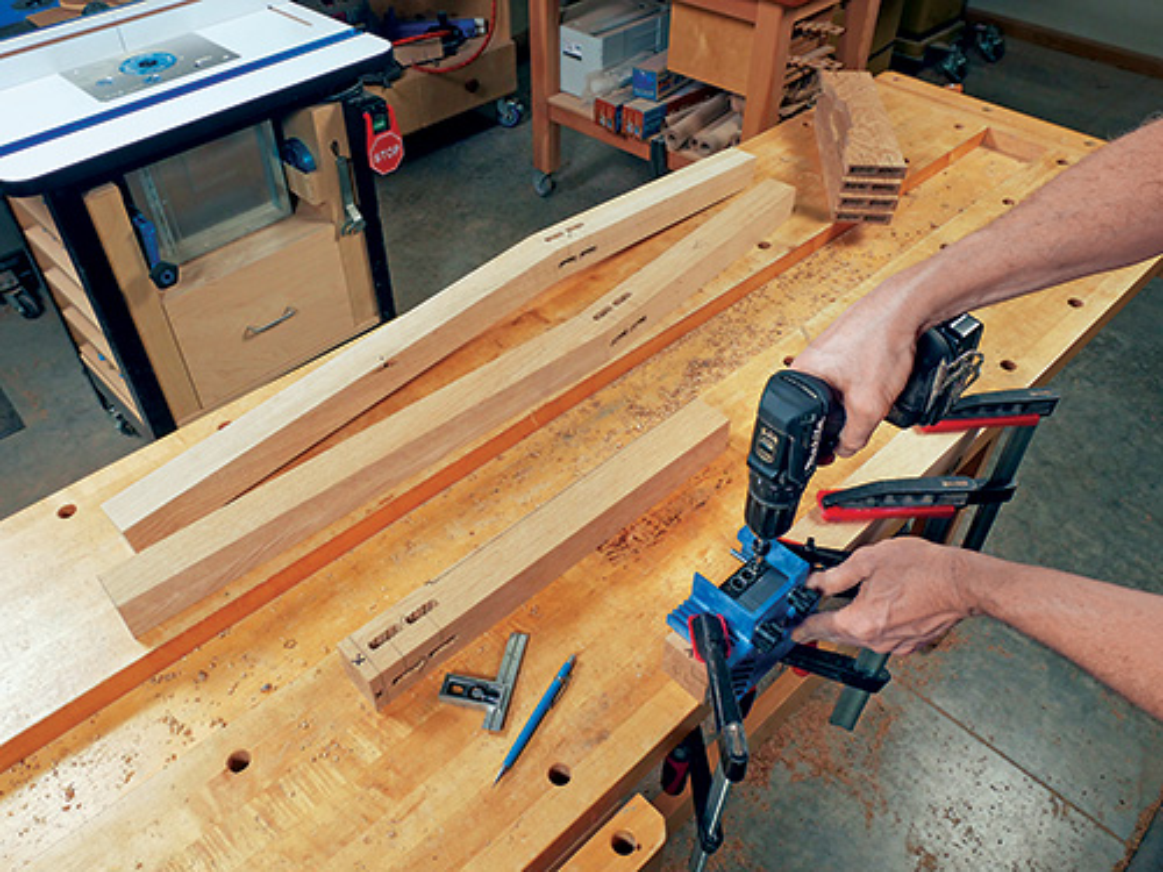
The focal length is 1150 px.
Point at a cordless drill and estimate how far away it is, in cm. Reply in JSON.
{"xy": [822, 422], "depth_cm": 94.6}
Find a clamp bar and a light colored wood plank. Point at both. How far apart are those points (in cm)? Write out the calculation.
Clamp bar: pixel (912, 498), depth ≈ 105.0 cm
Light colored wood plank: pixel (433, 424), depth ≈ 108.8 cm
Offset in the image plane ≈ 44.7 cm
Depth offset = 108.8 - 105.0 = 3.8 cm
Total distance = √(offset in the image plane² + depth offset²) = √(44.7² + 3.8²) = 44.9 cm
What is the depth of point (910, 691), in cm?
158.9
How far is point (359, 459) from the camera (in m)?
1.056
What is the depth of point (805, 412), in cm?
92.8
